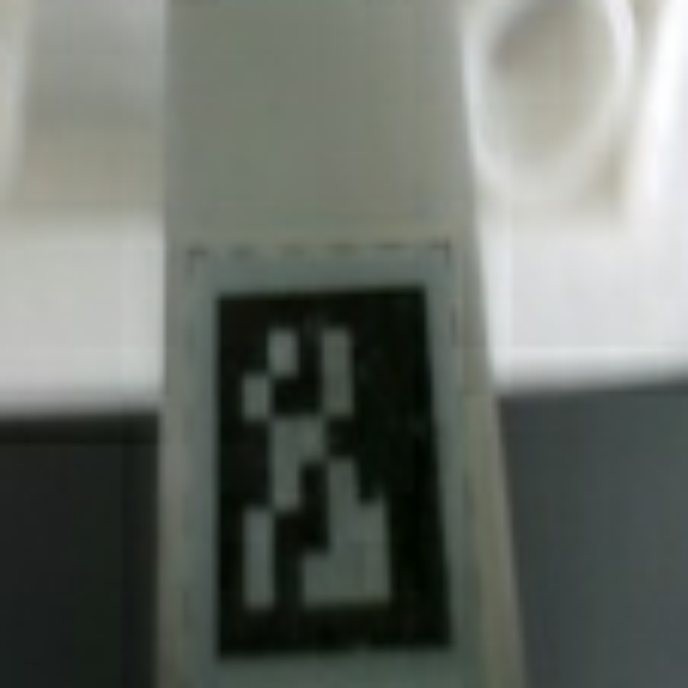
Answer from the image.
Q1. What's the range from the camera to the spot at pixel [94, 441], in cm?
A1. Estimated at 24.6 centimeters.

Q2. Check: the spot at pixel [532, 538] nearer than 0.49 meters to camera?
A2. yes

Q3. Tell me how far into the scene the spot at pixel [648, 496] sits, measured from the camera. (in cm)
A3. Its depth is about 27.5 centimeters.

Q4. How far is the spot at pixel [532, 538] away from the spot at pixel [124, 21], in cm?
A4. That's roughly 14.3 centimeters.

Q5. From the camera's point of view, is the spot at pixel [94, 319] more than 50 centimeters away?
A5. no

